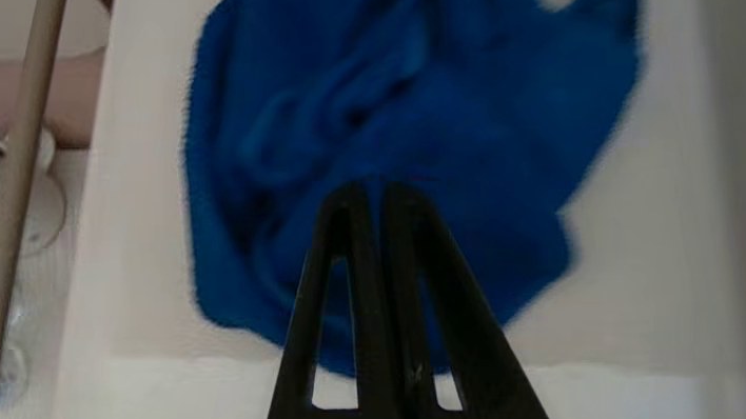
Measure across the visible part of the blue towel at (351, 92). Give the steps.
Actual size ≈ 13.2 cm
Endpoints: (201, 38), (582, 176)
Size in pixels = √((582 − 201)² + (176 − 38)²) = 405 px
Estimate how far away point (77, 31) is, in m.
0.503
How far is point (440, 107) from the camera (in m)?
0.171
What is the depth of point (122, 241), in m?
0.246
